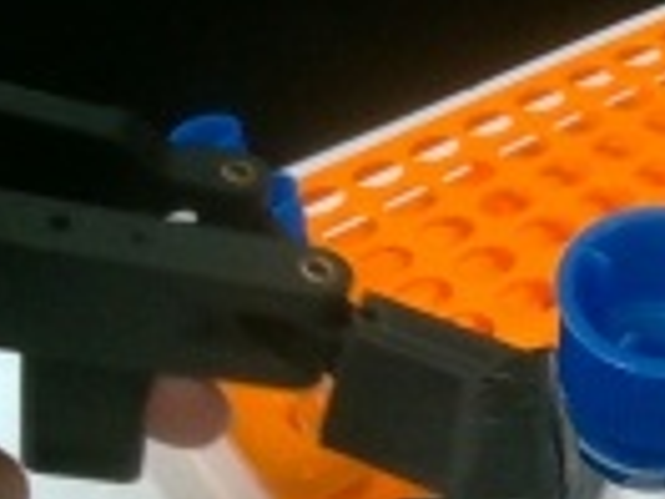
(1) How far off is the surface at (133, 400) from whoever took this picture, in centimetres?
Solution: Estimated at 18.6 centimetres.
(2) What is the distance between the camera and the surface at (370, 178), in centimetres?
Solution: It's roughly 38.2 centimetres from the lens.
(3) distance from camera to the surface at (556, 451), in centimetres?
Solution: Depth: 8.1 centimetres.
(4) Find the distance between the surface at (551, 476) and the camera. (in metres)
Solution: Roughly 0.078 metres.
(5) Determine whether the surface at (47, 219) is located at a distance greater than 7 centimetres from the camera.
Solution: Yes
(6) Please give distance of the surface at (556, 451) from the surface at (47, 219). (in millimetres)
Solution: That's roughly 101 millimetres.
